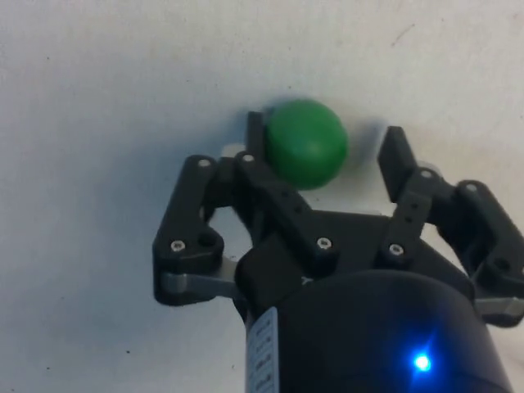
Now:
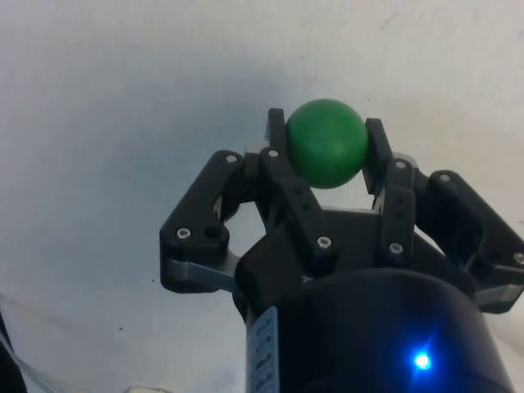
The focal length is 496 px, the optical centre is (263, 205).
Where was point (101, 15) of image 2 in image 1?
[19, 54]
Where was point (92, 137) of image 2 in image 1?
[29, 203]
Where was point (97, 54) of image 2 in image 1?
[20, 103]
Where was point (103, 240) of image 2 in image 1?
[62, 314]
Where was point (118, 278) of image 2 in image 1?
[86, 352]
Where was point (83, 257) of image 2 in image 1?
[41, 333]
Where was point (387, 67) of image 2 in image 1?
[400, 94]
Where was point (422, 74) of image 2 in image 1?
[445, 100]
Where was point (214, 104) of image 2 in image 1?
[180, 153]
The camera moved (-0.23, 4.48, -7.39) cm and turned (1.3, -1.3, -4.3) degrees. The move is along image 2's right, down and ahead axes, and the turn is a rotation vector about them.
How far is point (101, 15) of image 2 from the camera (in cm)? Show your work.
Match in image 1: (19, 54)
Lens distortion: small
Corrected for the turn = (19, 54) rotated by (-1.3, 1.3, 4.3) degrees = (46, 51)
Parallax in x = 46 − 101 = -55 px
Pixels from centre = 46 − 263 = -217 px
Depth = (focal length × move right − pixels from centre × move ahead) / parallax = (496 × (-0.23) − (-217) × (-7.39)) / (-55) = (-114.08 − 1603.63) / (-55) = -1717.71 / (-55) = 31.2 cm
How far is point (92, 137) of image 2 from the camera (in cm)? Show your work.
Match in image 1: (29, 203)
Lens distortion: small
Corrected for the turn = (29, 203) rotated by (-1.3, 1.3, 4.3) degrees = (43, 197)
Parallax in y = 197 − 137 = 60 px
Pixels from centre = 197 − 205 = -8 px
Depth = (focal length × move down − pixels from centre × move ahead) / parallax = (496 × 4.48 − (-8) × (-7.39)) / 60 = (2222.08 − 59.12) / 60 = 2162.96 / 60 = 36.0 cm
